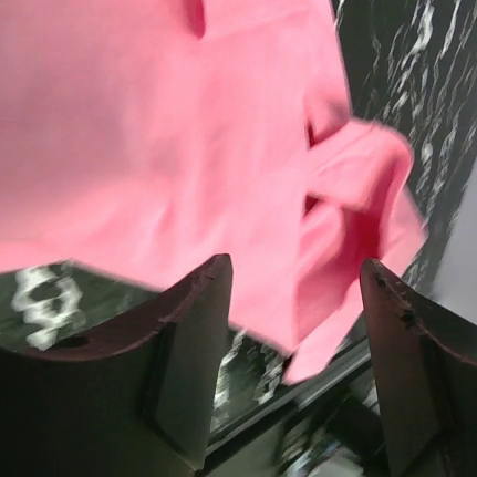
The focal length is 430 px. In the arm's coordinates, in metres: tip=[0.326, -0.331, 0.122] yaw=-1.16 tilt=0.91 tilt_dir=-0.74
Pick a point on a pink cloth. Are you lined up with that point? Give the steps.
Pink cloth: pixel (148, 122)
Where the gripper would land if lowered straight down: (159, 196)
Gap right in the picture ≈ 0.007 m (measured parallel to the ground, though from here the point appears left of the landing spot)
Gap up in the picture ≈ 0.031 m
Picture right, in the arm's axes = (cos(yaw), sin(yaw)) = (cos(-1.16), sin(-1.16)) = (0.399, -0.917)
Picture up, in the arm's axes = (-sin(yaw), cos(yaw)) = (0.917, 0.399)
Move = gap right × picture right + gap up × picture up = 0.007 × (0.399, -0.917) + 0.031 × (0.917, 0.399) = (0.031, 0.006) m
New position = tip + move = (0.326, -0.331) + (0.031, 0.006) = (0.357, -0.325) m
Length of the move = √(0.031² + 0.006²) = 0.032 m
Lined up (within 0.02 m)? 0.032 ≥ 0.02, so no
